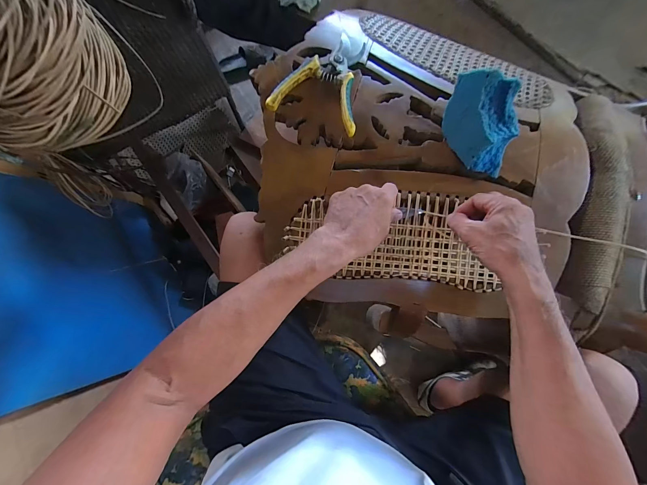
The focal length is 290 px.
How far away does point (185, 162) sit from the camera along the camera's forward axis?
2.871 ft

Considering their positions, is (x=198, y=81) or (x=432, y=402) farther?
(x=198, y=81)

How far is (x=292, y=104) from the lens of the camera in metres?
0.445

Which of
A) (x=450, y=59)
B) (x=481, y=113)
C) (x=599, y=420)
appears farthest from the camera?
(x=450, y=59)

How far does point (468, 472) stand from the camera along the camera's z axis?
0.402 m

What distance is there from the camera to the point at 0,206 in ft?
2.020

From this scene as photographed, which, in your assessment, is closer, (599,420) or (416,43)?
(599,420)

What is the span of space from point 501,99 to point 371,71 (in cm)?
20.1

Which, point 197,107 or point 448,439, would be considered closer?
point 448,439

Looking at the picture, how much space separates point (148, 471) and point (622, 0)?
222.6cm

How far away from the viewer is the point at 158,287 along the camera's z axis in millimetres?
836

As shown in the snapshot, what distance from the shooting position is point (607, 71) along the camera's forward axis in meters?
1.078

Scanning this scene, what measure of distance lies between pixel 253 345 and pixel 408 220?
281 millimetres

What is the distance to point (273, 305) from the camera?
0.310 meters

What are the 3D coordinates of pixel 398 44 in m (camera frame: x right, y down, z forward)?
(0.132, -0.349, 0.507)

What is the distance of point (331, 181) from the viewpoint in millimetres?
441

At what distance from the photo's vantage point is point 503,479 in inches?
14.99

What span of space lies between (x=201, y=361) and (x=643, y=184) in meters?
0.672

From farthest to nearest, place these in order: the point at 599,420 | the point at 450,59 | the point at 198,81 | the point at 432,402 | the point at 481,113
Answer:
the point at 198,81, the point at 432,402, the point at 450,59, the point at 481,113, the point at 599,420

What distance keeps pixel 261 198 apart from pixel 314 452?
1.082 feet

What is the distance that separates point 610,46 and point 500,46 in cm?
36.0

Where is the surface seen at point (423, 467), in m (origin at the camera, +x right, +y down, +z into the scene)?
(0.139, 0.312, 0.398)

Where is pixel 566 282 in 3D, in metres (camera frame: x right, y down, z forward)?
(0.366, 0.060, 0.434)
